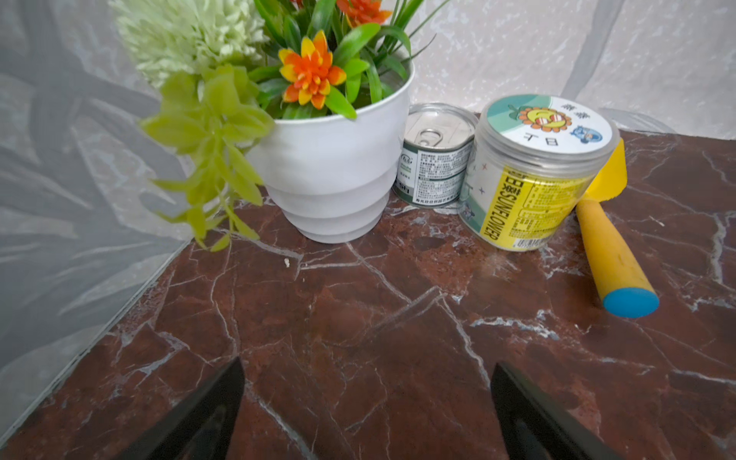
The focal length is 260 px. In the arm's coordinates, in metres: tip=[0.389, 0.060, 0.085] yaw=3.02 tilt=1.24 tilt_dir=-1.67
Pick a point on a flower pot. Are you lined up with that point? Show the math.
Flower pot: pixel (326, 161)
Going straight down, the gripper lands at: (372, 416)
Error right in the image ≈ -0.022 m
Error up in the image ≈ 0.096 m
Image right, in the arm's axes = (cos(yaw), sin(yaw)) = (cos(3.02), sin(3.02)) = (-0.993, 0.121)
Image up, in the arm's axes = (-sin(yaw), cos(yaw)) = (-0.121, -0.993)
Move = error right × image right + error up × image up = -0.022 × (-0.993, 0.121) + 0.096 × (-0.121, -0.993) = (0.010, -0.098) m
Goal = tip + move = (0.389, 0.060) + (0.010, -0.098) = (0.399, -0.038) m
Distance to move = √(0.010² + (-0.098)²) = 0.099 m
Lined up (within 0.02 m)? 0.099 ≥ 0.02, so no
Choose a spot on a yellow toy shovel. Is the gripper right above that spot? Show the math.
Yellow toy shovel: pixel (627, 294)
Going straight down, the gripper lands at: (372, 416)
Error right in the image ≈ 0.155 m
Error up in the image ≈ 0.050 m
Image right, in the arm's axes = (cos(yaw), sin(yaw)) = (cos(3.02), sin(3.02)) = (-0.993, 0.121)
Image up, in the arm's axes = (-sin(yaw), cos(yaw)) = (-0.121, -0.993)
Move = error right × image right + error up × image up = 0.155 × (-0.993, 0.121) + 0.050 × (-0.121, -0.993) = (-0.160, -0.031) m
Goal = tip + move = (0.389, 0.060) + (-0.160, -0.031) = (0.229, 0.029) m
Distance to move = √((-0.160)² + (-0.031)²) = 0.163 m
Lined up (within 0.02 m)? 0.163 ≥ 0.02, so no
